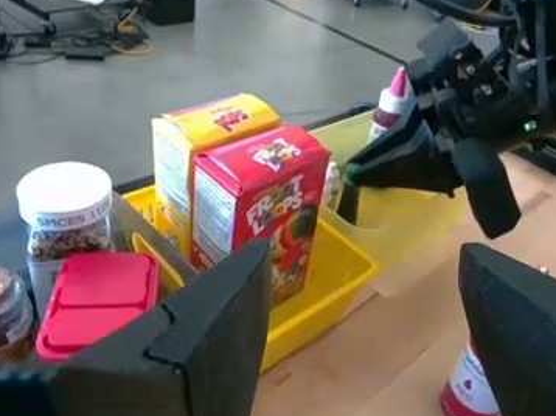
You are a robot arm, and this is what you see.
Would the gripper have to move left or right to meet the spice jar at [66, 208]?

Pretty sure it's left.

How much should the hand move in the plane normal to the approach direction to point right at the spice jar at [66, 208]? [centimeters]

Move the gripper 13.4cm to the left and 4.3cm down.

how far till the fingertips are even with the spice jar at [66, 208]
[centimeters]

It's 12.4cm.

